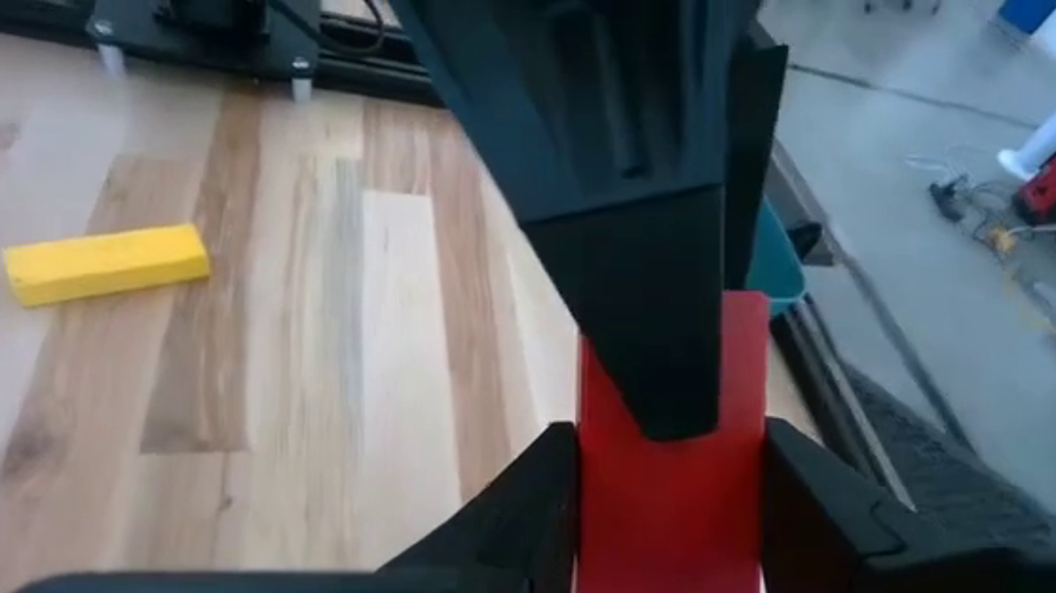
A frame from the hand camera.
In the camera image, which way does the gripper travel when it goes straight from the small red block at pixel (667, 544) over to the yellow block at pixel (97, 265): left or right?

left

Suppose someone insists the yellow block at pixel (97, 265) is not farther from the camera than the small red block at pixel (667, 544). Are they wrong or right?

wrong

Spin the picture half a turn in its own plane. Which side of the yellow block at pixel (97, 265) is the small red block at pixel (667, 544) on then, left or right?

left

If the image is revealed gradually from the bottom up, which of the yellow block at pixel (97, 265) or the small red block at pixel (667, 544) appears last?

the yellow block

